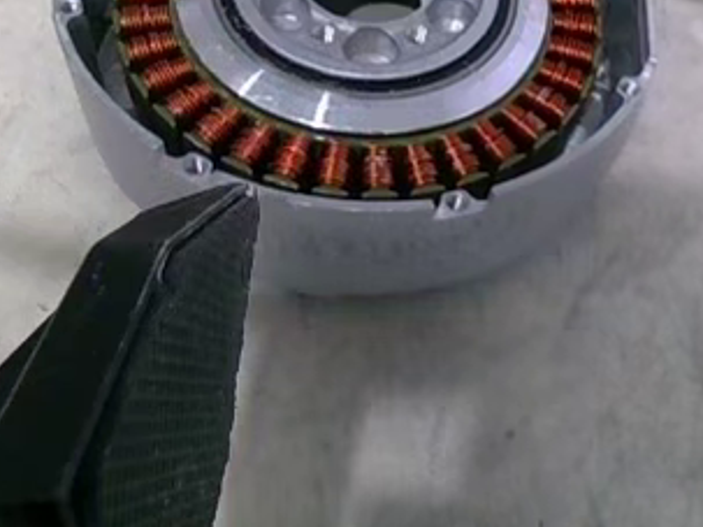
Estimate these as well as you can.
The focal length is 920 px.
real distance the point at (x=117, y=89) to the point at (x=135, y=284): 5.7 cm
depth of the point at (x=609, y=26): 12.3 cm
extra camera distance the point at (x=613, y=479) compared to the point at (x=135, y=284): 3.4 cm
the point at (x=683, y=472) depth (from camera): 10.7 cm
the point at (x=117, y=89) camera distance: 12.2 cm
